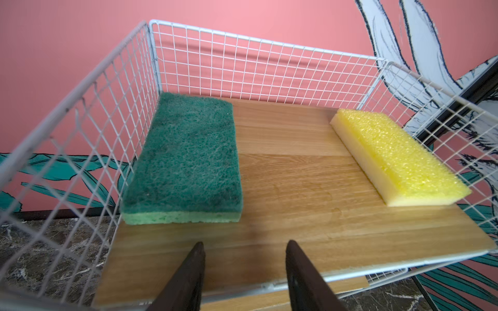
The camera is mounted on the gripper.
Q1. To nest the yellow sponge located at (412, 179) onto the green sponge located at (184, 187), which horizontal direction must the yellow sponge located at (412, 179) move as the camera sees it: left or right?
A1. Left.

Q2. Taking horizontal pixel position as a number rising toward the right, does the yellow sponge located at (412, 179) score lower than the green sponge located at (184, 187)?
A2. No.

